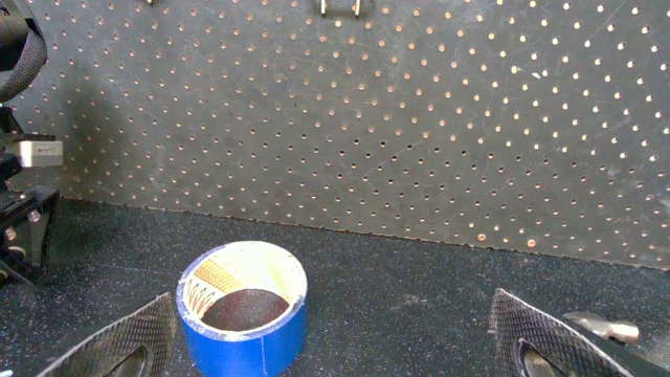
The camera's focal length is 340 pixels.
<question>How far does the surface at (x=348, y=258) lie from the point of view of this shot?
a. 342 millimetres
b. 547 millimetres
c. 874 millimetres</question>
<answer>a</answer>
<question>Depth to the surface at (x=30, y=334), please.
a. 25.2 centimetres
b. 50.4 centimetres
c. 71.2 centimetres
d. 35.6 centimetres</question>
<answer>a</answer>
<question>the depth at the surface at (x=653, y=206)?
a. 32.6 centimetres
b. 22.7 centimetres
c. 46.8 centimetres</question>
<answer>a</answer>
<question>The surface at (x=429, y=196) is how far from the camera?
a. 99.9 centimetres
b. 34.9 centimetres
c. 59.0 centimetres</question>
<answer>b</answer>
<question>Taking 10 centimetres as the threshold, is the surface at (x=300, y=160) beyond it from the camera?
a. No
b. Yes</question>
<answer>b</answer>
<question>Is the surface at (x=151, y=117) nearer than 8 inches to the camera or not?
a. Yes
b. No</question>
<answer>b</answer>
